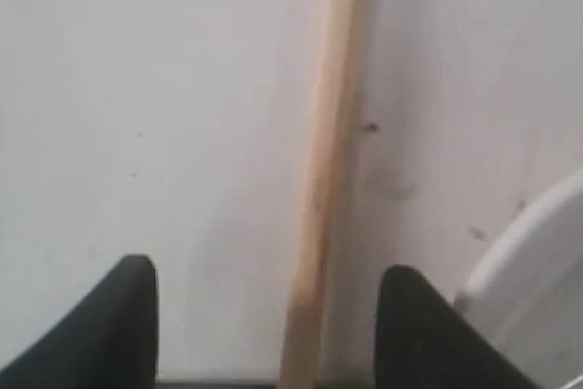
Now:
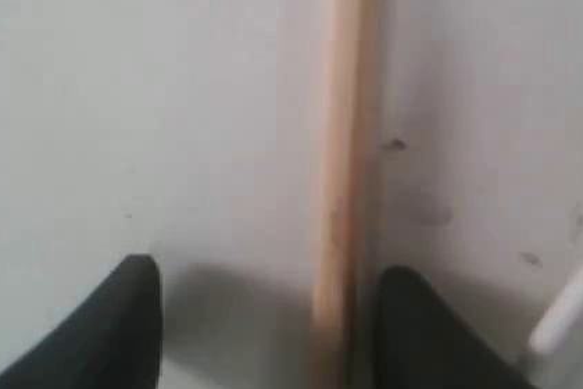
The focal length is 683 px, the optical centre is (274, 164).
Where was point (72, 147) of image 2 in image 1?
[87, 111]
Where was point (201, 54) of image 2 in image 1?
[209, 38]
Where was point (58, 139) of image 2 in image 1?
[75, 103]
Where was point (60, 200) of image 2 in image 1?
[71, 158]
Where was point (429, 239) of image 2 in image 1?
[394, 211]
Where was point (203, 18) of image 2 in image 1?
[213, 7]
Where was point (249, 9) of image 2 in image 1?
[254, 2]
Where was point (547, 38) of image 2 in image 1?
[501, 48]
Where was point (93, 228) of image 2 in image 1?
[100, 185]
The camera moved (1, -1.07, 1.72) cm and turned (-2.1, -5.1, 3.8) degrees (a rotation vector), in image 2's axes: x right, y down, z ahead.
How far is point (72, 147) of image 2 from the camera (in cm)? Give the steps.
In image 1: (87, 111)
Lens distortion: small
With the camera's turn undone = (87, 111) rotated by (2.1, 5.1, -3.8) degrees = (147, 97)
Shift in x = 147 − 72 = 75 px
Pixels from centre = 147 − 274 = -127 px
Depth = (focal length × move right − pixels from centre × move ahead) / shift = (683 × 1 − (-127) × 1.72) / 75 = (683 − (-218.44)) / 75 = 901.44 / 75 = 12.0 cm
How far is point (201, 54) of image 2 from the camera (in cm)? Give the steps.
In image 1: (209, 38)
Lens distortion: small
With the camera's turn undone = (209, 38) rotated by (2.1, 5.1, -3.8) degrees = (261, 15)
Shift in x = 261 − 201 = 60 px
Pixels from centre = 261 − 274 = -13 px
Depth = (focal length × move right − pixels from centre × move ahead) / shift = (683 × 1 − (-13) × 1.72) / 60 = (683 − (-22.36)) / 60 = 705.36 / 60 = 11.8 cm
